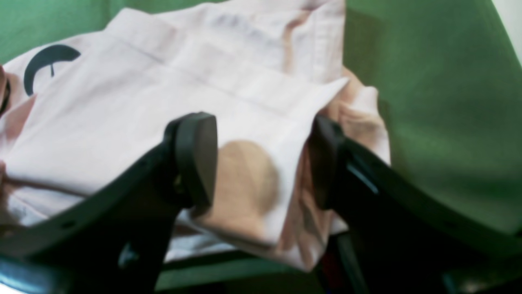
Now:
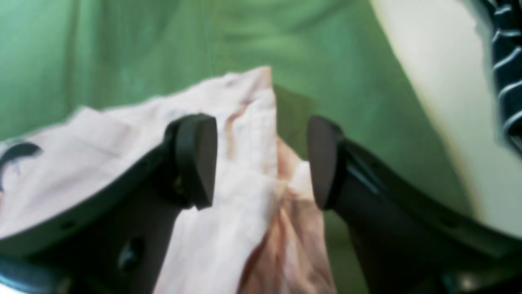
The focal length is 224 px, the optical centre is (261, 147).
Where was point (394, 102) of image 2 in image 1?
[478, 33]
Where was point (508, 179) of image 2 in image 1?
out of view
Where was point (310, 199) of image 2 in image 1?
[376, 124]
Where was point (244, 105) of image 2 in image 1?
[307, 11]
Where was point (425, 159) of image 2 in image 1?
[509, 100]
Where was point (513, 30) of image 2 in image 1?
out of view
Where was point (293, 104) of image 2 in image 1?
[355, 27]
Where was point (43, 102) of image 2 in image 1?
[75, 9]
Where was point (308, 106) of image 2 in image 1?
[372, 30]
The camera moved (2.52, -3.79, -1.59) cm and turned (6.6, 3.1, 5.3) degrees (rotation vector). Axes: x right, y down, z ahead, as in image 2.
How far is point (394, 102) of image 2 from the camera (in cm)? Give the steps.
Match in image 1: (478, 33)
Lens distortion: small
Corrected for the turn = (478, 33) rotated by (-6.6, -3.1, -5.3) degrees = (436, 51)
Shift in y = 51 - 102 = -51 px
Pixels from centre = 51 - 147 = -96 px
Depth = (focal length × move down - pixels from centre × move ahead) / shift = (224 × (-3.79) - (-96) × (-1.59)) / (-51) = (-848.96 - 152.64) / (-51) = -1001.6 / (-51) = 19.6 cm
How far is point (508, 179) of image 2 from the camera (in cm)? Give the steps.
Match in image 1: out of view, so can't triangulate
Estimated depth ≈ 17.1 cm
